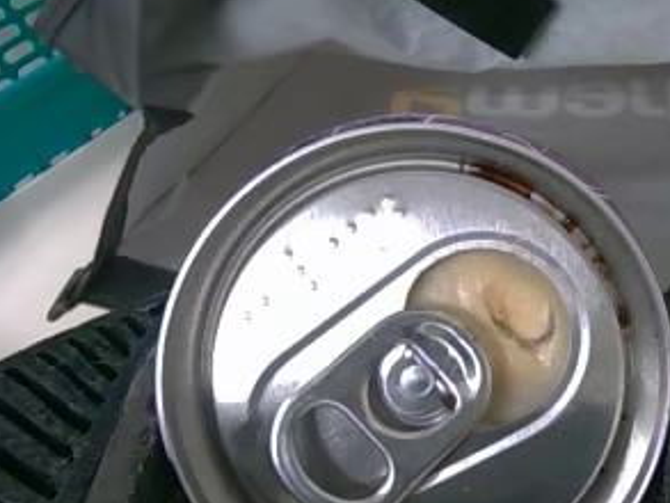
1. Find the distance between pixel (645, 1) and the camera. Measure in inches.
11.1 in.
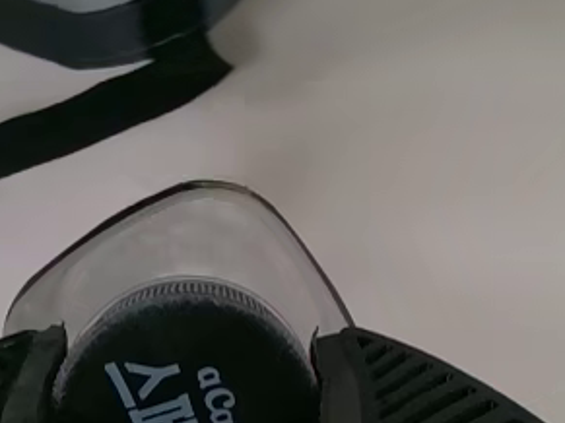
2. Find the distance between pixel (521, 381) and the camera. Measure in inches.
12.7 in.
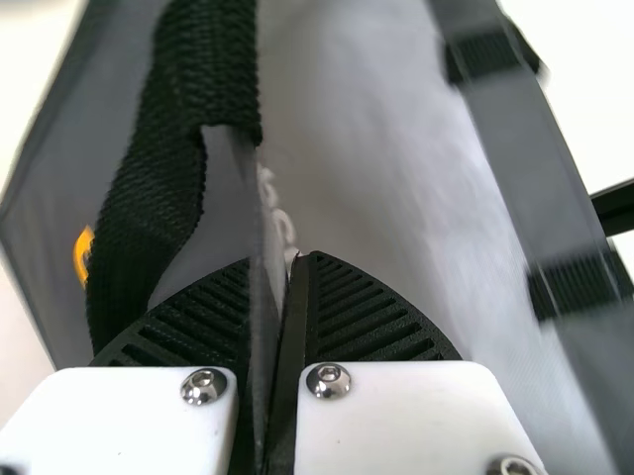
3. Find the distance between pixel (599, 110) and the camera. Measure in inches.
13.7 in.
